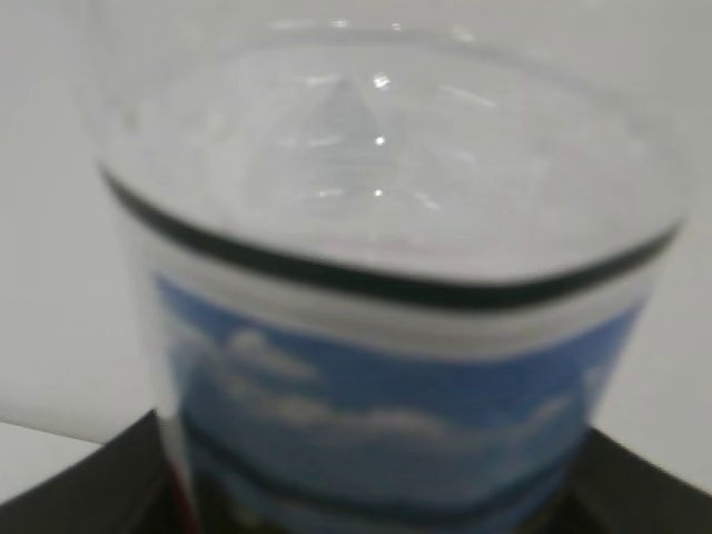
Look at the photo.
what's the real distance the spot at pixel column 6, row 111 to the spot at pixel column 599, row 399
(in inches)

Close to 15.0 inches.

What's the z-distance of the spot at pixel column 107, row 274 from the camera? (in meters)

Roughly 0.349 meters.

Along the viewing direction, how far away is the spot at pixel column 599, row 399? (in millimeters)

327 millimeters from the camera.

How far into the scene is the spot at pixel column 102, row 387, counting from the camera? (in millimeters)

Roughly 393 millimeters.

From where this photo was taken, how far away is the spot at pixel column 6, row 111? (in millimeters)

It's roughly 310 millimeters from the lens.

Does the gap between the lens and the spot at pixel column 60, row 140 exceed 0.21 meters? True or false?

True.

